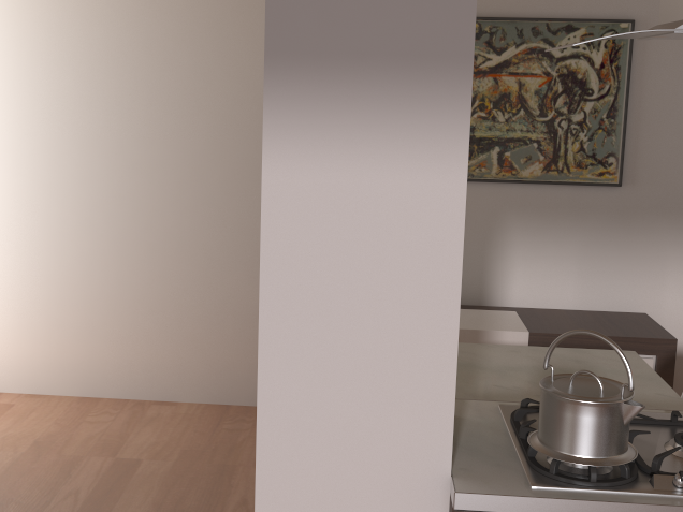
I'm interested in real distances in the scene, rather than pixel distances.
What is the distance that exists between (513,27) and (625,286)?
1402mm

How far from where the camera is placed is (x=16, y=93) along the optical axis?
478cm

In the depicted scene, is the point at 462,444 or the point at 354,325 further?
the point at 462,444

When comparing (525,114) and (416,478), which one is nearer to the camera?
(416,478)

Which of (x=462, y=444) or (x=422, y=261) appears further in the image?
(x=462, y=444)

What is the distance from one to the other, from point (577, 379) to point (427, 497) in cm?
41

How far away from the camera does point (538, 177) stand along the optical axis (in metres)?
4.77

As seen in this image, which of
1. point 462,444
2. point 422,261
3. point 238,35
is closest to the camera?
point 422,261

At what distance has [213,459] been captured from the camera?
4.30 m

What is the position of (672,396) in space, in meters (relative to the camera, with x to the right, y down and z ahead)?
(1.02, 0.43, 3.03)

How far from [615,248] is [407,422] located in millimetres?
3154

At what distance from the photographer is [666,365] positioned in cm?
437

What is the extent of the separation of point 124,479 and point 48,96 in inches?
78.8

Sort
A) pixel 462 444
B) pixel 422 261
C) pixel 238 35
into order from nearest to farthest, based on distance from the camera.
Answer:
pixel 422 261
pixel 462 444
pixel 238 35

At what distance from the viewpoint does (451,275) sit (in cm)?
189

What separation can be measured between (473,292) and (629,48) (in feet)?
4.60

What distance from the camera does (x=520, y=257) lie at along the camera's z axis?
485 centimetres

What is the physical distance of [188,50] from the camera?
472 cm

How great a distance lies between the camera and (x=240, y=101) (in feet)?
15.6

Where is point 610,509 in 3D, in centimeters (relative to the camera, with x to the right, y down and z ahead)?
(52, 49, 188)

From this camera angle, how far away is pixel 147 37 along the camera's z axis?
471 centimetres

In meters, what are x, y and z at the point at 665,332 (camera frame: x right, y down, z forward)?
(1.48, 0.35, 4.47)

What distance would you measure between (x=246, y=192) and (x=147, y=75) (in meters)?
0.77
